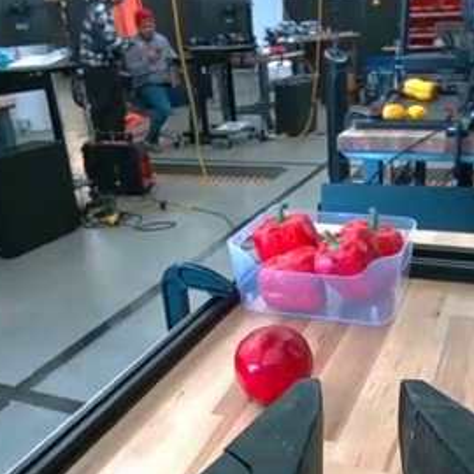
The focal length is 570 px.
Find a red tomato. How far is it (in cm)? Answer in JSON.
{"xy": [272, 360], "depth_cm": 47.0}
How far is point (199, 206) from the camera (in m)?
4.046
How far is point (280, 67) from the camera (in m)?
5.682
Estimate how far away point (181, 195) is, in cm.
429.4
